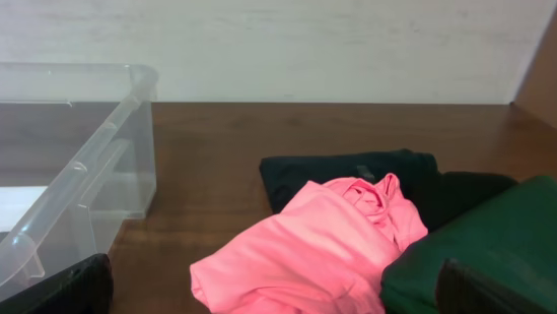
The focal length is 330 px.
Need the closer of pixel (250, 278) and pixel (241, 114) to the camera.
Pixel (250, 278)
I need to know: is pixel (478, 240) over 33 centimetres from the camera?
No
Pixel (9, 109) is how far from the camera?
34.0 centimetres
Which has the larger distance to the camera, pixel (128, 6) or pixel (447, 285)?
Pixel (128, 6)
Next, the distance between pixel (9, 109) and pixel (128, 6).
25.9 centimetres
